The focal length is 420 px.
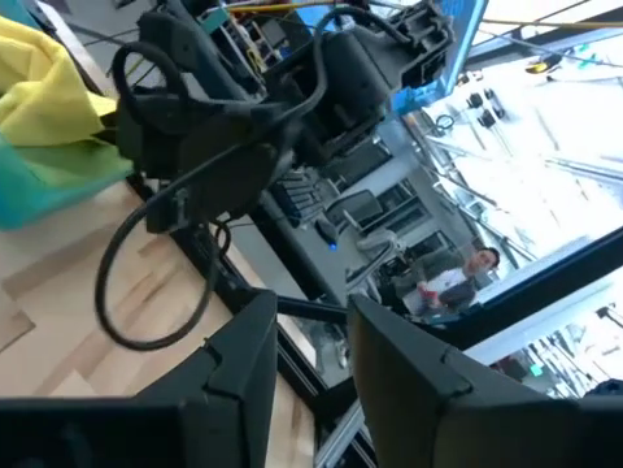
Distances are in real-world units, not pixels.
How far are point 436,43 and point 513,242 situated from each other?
13.437ft

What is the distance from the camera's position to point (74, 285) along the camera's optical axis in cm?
35.7

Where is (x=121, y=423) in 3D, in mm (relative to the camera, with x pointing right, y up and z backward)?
(-16, -16, -34)

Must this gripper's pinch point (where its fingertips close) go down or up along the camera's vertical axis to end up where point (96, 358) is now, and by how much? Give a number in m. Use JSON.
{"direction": "down", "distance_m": 0.083}

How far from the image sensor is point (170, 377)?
0.205 ft

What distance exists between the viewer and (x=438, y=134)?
13.970 ft

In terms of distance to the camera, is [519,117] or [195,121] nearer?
[195,121]

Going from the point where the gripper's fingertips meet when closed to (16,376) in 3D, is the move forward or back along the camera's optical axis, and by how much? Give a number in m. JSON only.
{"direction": "forward", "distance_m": 0.153}

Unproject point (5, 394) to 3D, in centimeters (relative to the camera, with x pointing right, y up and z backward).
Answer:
(-19.7, -10.3, -25.1)

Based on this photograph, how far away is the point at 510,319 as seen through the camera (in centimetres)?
58.4

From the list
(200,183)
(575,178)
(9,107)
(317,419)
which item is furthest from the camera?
(575,178)

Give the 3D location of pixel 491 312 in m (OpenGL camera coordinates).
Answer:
(0.242, -0.106, -0.589)

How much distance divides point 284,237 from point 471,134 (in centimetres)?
373.4

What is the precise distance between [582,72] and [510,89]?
0.643 meters

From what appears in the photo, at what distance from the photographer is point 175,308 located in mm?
479

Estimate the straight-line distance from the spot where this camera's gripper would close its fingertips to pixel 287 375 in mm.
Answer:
554

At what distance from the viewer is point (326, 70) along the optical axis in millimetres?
309

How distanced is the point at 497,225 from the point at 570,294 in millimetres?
3900

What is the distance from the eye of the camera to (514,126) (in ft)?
13.139

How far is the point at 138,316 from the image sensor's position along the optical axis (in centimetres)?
41.1

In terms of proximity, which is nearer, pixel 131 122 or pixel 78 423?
pixel 78 423

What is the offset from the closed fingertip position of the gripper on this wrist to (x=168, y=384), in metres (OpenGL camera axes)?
(-0.022, -0.002, 0.050)

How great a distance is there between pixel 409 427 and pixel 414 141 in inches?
176.91

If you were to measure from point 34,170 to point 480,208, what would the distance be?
4321 mm

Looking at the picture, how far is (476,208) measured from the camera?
423.6cm

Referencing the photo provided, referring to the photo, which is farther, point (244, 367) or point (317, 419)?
point (317, 419)

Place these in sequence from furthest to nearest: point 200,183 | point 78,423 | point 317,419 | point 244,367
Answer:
point 317,419 > point 200,183 > point 244,367 > point 78,423
